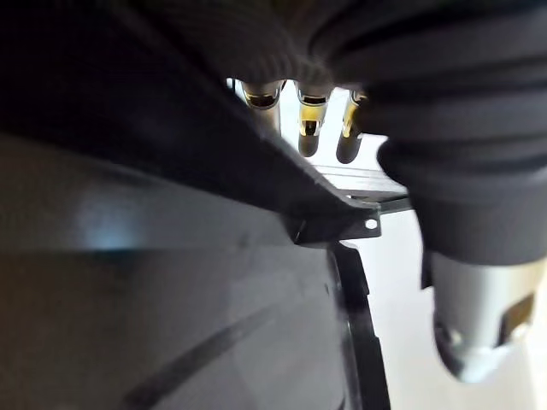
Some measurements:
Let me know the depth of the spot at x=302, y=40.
61 millimeters, roughly.
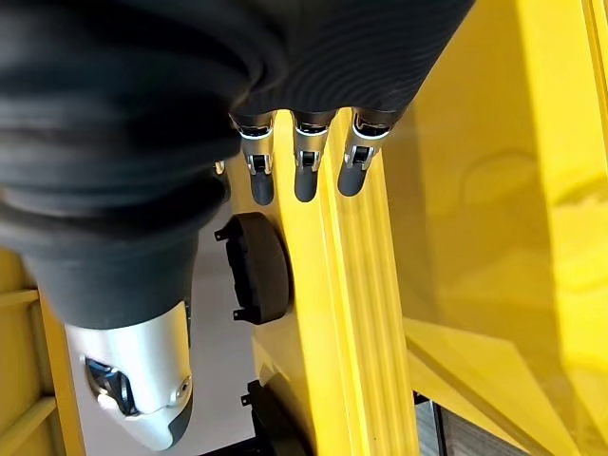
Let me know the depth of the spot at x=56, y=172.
47 millimeters, roughly.
